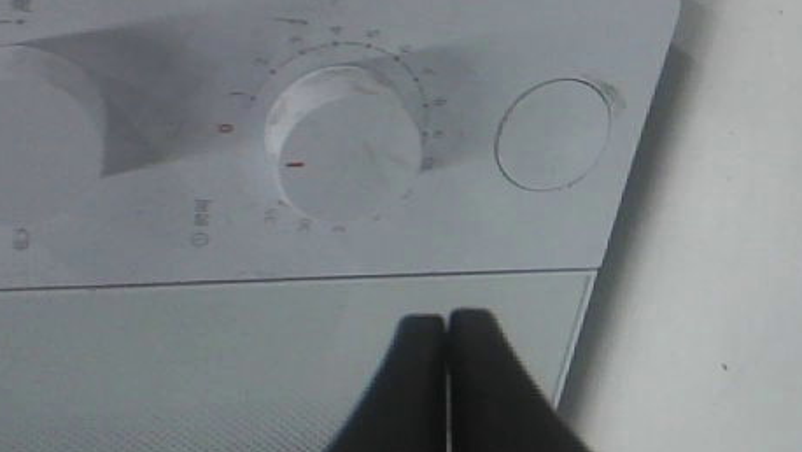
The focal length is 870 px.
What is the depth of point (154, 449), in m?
0.259
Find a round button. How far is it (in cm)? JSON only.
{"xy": [555, 130], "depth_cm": 24.0}
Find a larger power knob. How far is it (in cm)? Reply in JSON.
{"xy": [9, 130], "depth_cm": 18.6}
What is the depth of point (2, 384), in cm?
23.4
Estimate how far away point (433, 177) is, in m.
0.237
